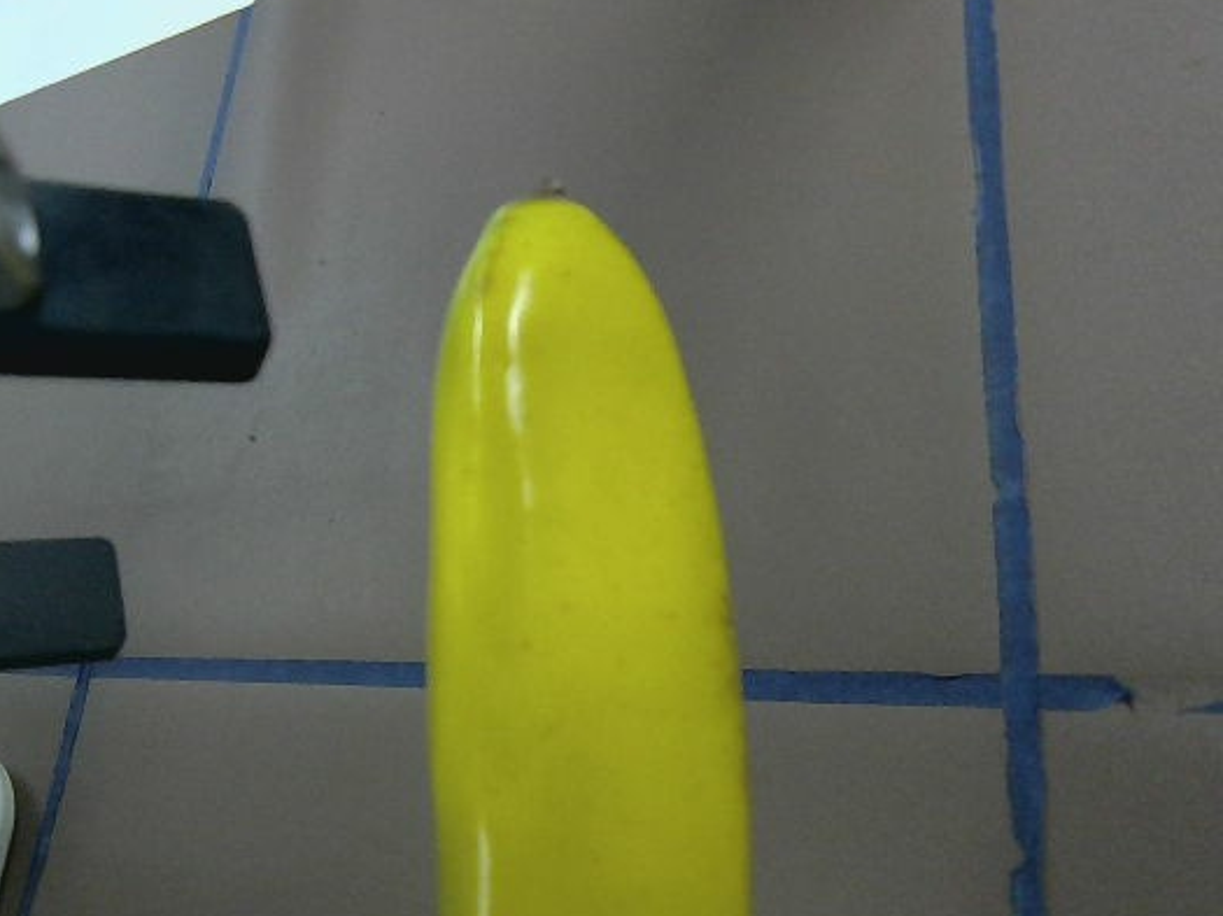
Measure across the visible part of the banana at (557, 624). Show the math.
Real size ≈ 3.3 cm
Edges: (429, 631), (729, 615)
Size in the image = √((729 − 429)² + (631 − 615)²) = 300 px
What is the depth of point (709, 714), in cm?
11.1
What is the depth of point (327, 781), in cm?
41.9
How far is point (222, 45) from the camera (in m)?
0.646
